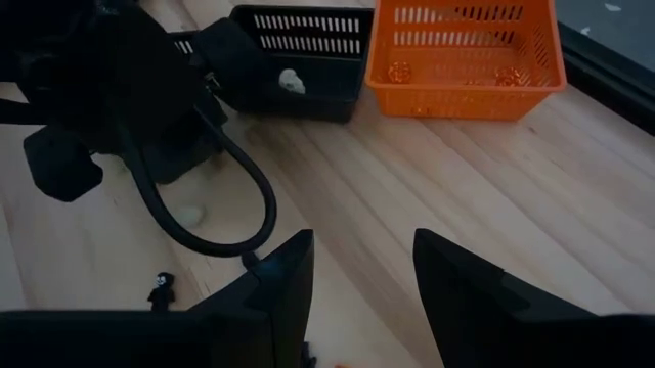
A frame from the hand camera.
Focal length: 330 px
Would you say the spot at (355, 26) or the spot at (559, 177) is farther from the camera? The spot at (355, 26).
Taking the spot at (333, 293) as the closer one, how much farther is the spot at (474, 21)? 5.5 cm.
How far does the spot at (363, 278) lie from the point of view of this shot? 26.8 cm.
